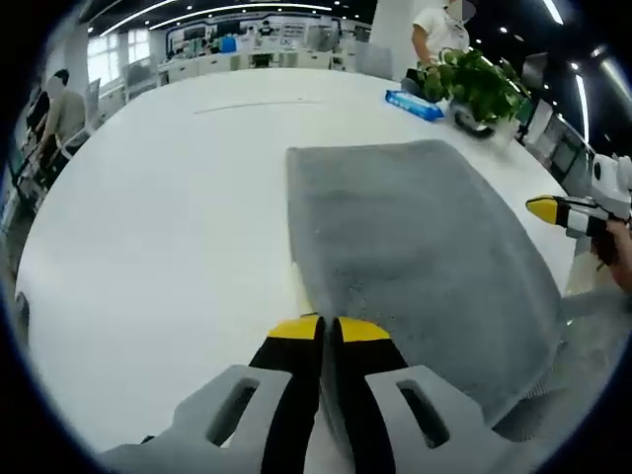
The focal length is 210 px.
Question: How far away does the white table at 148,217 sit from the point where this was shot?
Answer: 159 mm

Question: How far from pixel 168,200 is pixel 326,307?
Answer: 192 mm

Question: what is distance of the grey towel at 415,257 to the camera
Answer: 166 mm

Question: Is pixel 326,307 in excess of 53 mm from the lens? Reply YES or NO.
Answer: YES

